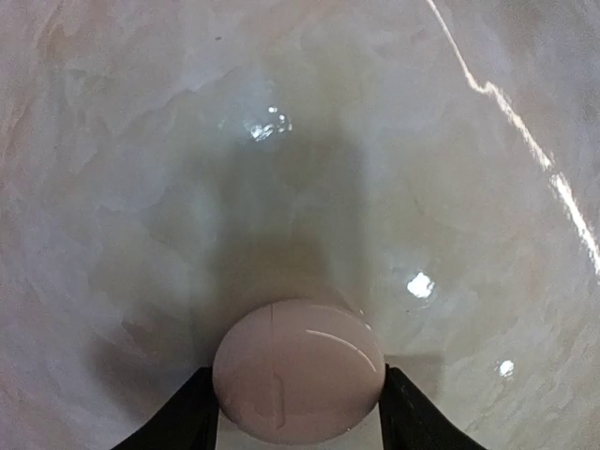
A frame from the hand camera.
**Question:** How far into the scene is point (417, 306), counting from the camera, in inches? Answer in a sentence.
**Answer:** In camera coordinates, point (417, 306) has a depth of 3.7in.

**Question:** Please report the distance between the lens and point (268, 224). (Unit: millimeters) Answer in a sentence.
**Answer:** Measured from the camera, point (268, 224) is 88mm away.

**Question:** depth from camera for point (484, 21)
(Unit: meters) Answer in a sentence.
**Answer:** Relative to the camera, point (484, 21) sits at a depth of 0.080m.

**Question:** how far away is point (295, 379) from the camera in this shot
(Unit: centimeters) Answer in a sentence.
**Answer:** The distance from the camera to point (295, 379) is 7.6cm.

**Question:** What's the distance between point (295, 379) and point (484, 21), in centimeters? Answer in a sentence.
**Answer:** A string stretched from point (295, 379) to point (484, 21) would measure 12.6cm.

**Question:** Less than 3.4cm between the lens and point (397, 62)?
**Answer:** No

